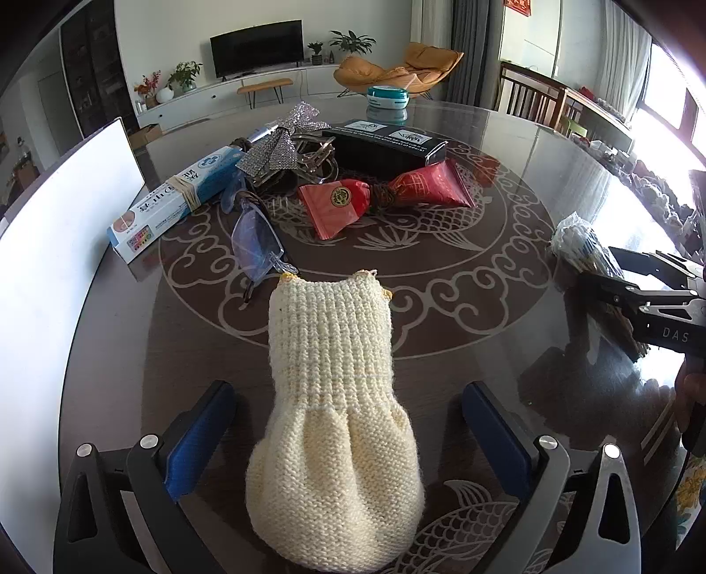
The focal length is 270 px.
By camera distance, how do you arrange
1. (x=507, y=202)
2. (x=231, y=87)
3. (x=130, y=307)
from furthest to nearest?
(x=231, y=87) → (x=507, y=202) → (x=130, y=307)

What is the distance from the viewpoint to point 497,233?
179 millimetres

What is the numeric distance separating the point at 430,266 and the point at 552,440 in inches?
4.72

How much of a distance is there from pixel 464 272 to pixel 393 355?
7.3 cm

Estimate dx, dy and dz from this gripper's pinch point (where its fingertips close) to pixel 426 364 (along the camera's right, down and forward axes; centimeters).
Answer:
(3.8, -0.5, -0.8)

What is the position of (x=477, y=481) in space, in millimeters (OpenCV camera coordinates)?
(57, 78, 89)

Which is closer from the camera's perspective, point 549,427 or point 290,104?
point 549,427

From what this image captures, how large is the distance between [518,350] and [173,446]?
16.0 cm

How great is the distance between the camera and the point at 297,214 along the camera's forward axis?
0.619 feet

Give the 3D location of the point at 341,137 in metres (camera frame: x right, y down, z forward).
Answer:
(-0.005, -0.143, 0.203)

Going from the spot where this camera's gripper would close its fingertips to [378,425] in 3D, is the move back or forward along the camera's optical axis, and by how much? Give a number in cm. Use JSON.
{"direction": "back", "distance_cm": 5.8}

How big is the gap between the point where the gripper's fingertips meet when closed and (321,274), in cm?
5.8

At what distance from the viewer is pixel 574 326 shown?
0.430 ft

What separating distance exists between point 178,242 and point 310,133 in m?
0.14

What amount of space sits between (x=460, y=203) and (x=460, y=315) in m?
0.09

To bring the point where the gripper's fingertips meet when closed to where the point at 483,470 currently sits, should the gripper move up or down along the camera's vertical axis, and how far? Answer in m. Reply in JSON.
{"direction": "down", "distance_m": 0.040}

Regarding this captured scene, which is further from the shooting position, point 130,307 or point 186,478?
point 130,307

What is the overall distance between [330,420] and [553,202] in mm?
308

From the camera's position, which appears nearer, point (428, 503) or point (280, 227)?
point (428, 503)

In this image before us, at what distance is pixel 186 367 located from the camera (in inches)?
4.81

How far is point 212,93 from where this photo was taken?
69.28 inches

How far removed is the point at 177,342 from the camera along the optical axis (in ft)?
0.43

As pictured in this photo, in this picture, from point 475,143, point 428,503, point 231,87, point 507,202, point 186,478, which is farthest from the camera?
point 231,87

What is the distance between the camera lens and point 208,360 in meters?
0.12

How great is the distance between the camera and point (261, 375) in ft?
0.40

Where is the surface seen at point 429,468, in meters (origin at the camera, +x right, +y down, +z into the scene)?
(0.034, 0.070, 0.095)

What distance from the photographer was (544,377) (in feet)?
0.37
